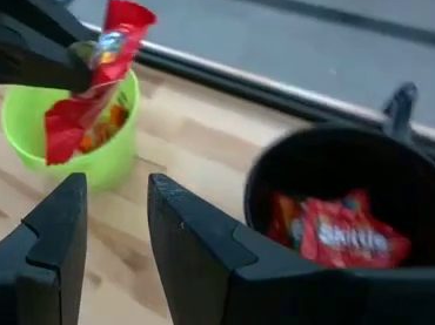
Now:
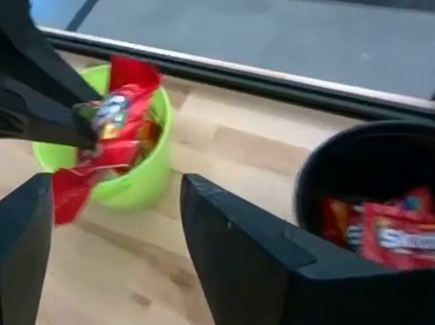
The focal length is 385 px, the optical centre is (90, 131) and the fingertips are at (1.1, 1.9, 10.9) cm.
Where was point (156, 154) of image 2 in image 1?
[121, 138]
